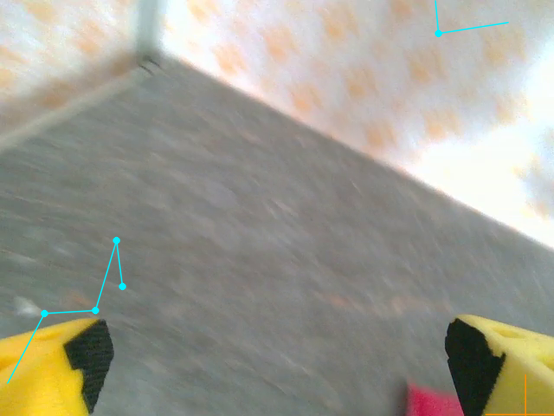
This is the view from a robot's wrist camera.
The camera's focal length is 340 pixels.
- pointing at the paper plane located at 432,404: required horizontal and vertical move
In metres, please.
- right by 0.137 metres; down by 0.211 metres
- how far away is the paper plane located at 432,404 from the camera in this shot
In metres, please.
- 0.296 metres
